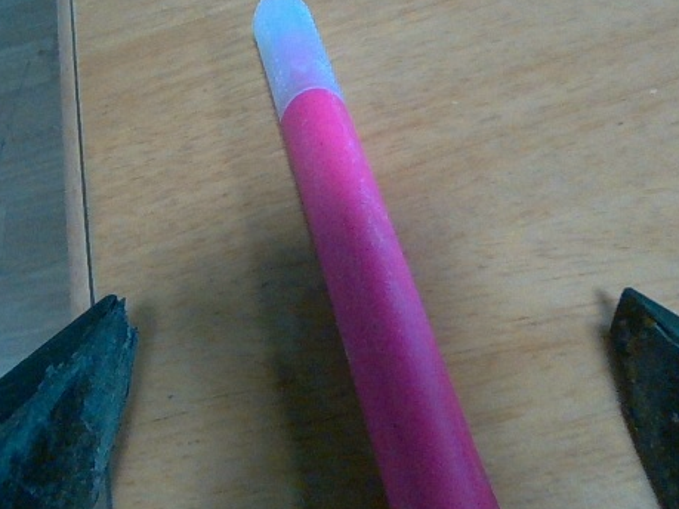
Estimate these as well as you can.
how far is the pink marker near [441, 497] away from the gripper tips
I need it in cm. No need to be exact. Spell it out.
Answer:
Three centimetres.
